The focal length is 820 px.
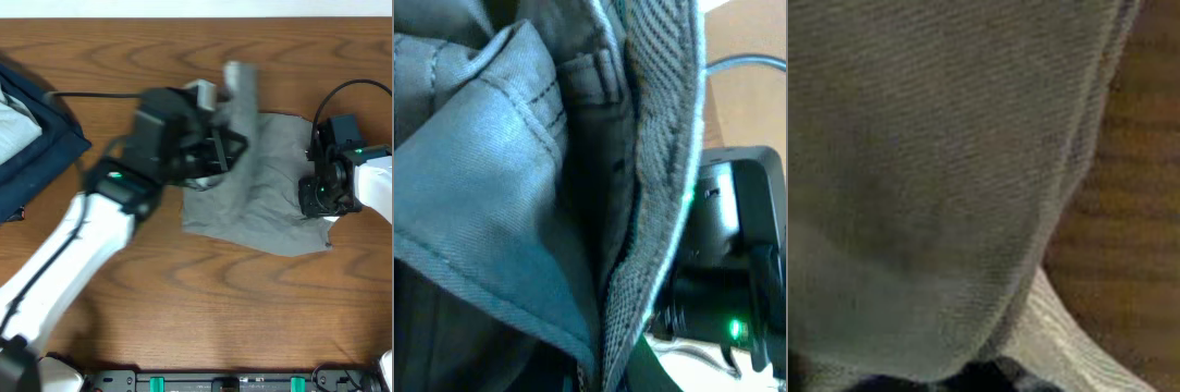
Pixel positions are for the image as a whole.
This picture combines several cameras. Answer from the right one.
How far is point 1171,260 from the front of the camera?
0.315 feet

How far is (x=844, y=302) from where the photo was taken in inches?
3.61

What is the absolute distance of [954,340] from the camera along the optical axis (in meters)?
0.093

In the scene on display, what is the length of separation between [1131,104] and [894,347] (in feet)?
0.122

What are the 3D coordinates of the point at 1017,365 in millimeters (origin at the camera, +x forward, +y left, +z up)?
(97, -3, -19)

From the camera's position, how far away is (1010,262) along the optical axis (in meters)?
0.090

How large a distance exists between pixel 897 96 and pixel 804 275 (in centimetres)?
2.4

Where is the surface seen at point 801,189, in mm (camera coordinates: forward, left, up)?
(85, 19, 1)

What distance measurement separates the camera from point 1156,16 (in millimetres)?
84

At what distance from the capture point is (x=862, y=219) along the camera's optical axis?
8.7cm

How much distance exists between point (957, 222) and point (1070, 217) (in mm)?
13

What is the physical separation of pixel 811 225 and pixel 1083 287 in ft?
0.104

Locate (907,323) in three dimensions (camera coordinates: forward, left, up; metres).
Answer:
(0.092, 0.009, -0.014)

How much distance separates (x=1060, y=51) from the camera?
0.081m

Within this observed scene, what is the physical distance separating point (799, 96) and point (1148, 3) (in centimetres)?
3.6

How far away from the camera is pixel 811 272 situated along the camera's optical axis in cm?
9.0

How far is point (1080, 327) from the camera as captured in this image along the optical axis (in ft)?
0.322
